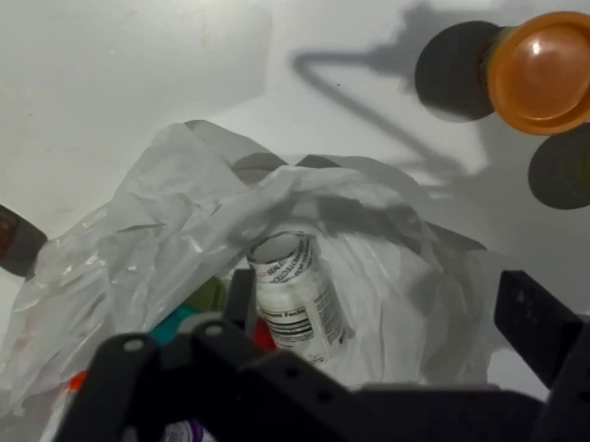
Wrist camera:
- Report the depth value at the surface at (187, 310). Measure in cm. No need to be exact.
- 27 cm
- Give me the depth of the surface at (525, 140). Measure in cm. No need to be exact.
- 26 cm
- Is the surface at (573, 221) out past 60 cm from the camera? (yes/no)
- no
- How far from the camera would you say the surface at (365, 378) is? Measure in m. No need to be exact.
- 0.33 m
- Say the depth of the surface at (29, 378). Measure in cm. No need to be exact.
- 24 cm
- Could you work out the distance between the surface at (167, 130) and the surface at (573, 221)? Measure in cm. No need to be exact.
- 25 cm
